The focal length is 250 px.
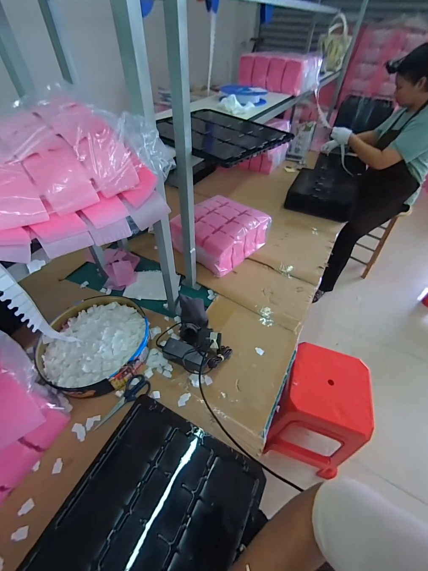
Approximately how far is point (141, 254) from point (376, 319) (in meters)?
1.814

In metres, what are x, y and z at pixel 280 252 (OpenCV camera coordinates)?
(0.287, -0.144, 1.072)

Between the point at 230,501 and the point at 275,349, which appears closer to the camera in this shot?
the point at 230,501

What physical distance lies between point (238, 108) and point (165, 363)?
93.0 cm

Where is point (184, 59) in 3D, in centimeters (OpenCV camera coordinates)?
(-5.7, -44.2, 48.3)

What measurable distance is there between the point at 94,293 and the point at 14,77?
0.724 metres

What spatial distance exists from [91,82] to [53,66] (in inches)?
6.00

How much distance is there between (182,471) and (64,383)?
376mm

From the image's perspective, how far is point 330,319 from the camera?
1800 millimetres

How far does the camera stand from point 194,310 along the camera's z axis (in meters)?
0.804

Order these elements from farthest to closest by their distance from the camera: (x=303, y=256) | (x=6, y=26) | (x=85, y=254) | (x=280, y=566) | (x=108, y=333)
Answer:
(x=303, y=256)
(x=85, y=254)
(x=108, y=333)
(x=6, y=26)
(x=280, y=566)

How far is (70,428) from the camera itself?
60.4 centimetres

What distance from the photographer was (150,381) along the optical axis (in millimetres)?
687

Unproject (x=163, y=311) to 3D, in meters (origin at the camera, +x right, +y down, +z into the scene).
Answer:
(-0.181, 0.092, 0.885)

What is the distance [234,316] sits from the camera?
857 mm

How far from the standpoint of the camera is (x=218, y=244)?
35.70 inches

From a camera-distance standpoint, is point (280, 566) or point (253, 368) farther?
point (253, 368)

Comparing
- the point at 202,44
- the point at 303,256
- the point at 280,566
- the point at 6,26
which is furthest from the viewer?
the point at 202,44

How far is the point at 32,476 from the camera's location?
1.783ft

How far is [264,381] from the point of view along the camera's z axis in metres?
0.708

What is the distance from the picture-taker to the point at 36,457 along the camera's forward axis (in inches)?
22.12

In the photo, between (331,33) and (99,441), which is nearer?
(99,441)

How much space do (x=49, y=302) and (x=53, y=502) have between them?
63.8 cm
